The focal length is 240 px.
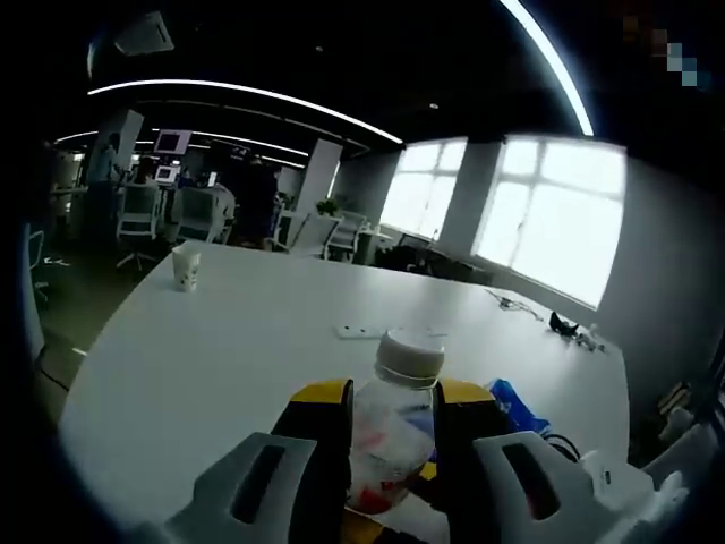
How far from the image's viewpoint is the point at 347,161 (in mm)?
5539

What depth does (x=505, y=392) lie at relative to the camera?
0.325m

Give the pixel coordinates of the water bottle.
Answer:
(391,435)

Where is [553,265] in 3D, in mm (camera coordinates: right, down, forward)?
(1757, -132, 2058)

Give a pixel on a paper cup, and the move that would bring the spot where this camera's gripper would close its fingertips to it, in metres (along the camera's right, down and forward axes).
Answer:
[184,269], offset (-0.409, -0.069, 0.237)

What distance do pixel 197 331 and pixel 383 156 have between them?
17.780 ft

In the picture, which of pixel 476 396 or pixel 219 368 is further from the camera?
pixel 219 368

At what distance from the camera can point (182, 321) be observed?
11.38 inches

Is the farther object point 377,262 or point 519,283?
point 377,262

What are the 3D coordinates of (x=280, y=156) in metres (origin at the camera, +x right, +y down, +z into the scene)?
(-2.564, -2.963, 4.909)

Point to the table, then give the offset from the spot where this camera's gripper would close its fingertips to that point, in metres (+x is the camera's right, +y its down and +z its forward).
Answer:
(227, 363), offset (-0.213, 0.065, 0.136)

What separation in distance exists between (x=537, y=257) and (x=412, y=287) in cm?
198.2

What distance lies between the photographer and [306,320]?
0.463 metres

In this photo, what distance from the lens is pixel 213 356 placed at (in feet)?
0.846

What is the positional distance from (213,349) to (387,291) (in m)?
0.610

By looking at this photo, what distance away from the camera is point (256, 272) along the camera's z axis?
619 millimetres

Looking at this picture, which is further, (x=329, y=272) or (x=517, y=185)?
(x=517, y=185)

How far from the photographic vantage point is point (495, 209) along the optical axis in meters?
2.720

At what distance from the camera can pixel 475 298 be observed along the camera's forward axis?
3.751 ft

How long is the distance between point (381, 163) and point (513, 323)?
16.222ft
